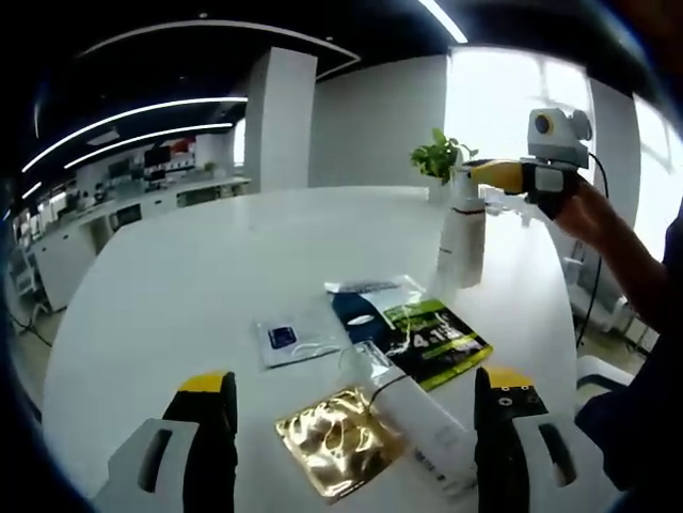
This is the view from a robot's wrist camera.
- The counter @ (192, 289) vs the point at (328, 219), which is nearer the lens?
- The counter @ (192, 289)
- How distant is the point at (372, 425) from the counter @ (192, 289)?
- Approx. 255 mm
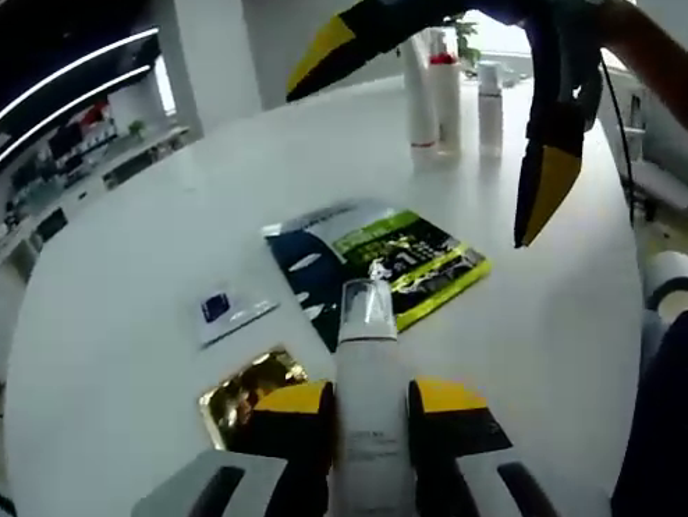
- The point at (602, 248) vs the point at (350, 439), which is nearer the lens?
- The point at (350, 439)
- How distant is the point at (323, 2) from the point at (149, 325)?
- Approx. 2968 mm
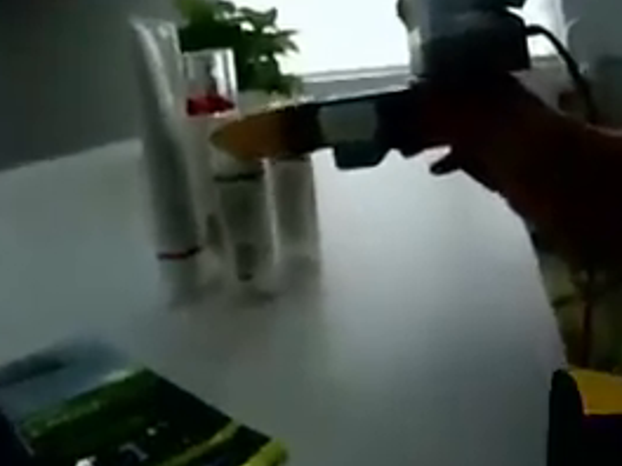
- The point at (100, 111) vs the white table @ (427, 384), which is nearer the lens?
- The white table @ (427, 384)
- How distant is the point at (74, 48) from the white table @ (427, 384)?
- Approx. 2842 mm
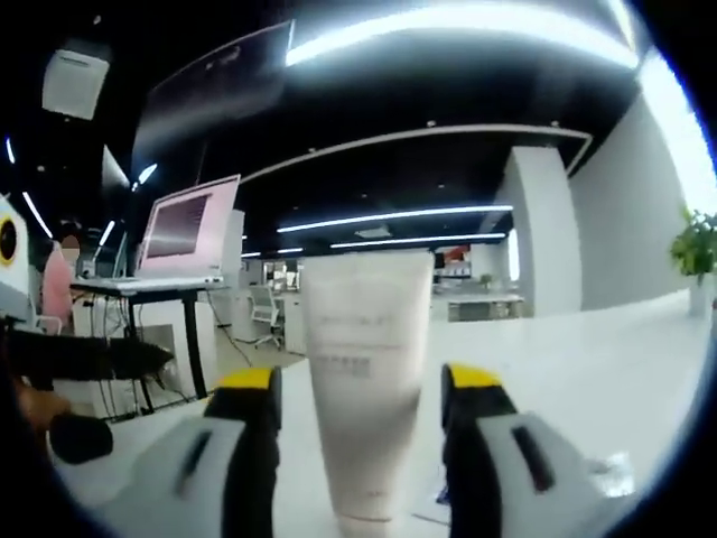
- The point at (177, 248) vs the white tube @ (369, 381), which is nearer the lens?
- The white tube @ (369, 381)
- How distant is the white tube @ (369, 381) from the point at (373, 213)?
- Approx. 4637 mm
